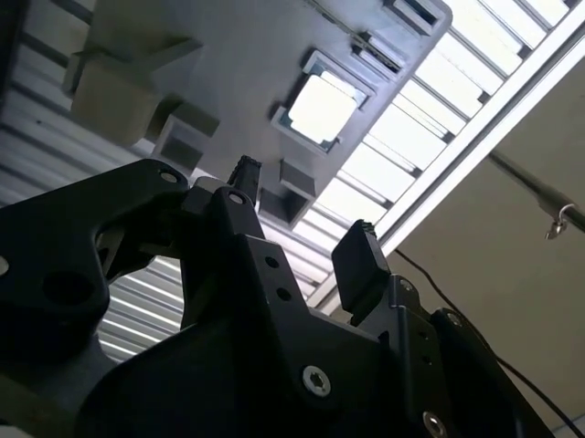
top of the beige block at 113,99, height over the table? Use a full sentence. Measured up from the table, the highest point of the beige block at 113,99 is at 14.0cm.
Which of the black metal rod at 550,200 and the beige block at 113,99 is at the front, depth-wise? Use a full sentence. Of the black metal rod at 550,200 and the beige block at 113,99, the shallower in depth is the beige block.
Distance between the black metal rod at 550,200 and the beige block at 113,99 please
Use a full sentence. As the crow flies, the black metal rod at 550,200 to the beige block at 113,99 is 51.9cm.
